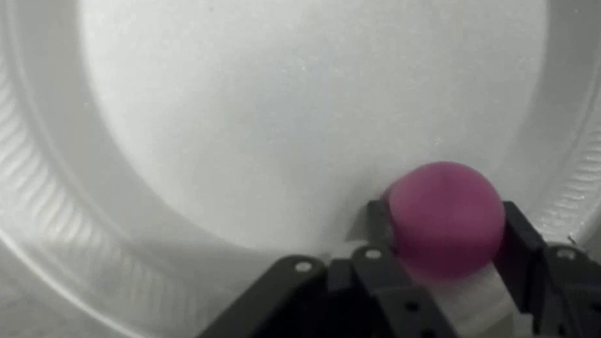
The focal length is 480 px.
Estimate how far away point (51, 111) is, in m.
0.15
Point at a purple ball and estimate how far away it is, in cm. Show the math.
Pixel: (445, 200)
Endpoints: (438, 162), (458, 277)
Size in pixels = sqrt((458 - 438)^2 + (277 - 162)^2) = 117 px
Physical size: about 4.0 cm
Depth = focal length * physical size / size in pixels = 480 * 4.0 / 117 = 16.4 cm
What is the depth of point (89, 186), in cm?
16.1
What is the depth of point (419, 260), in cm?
15.2
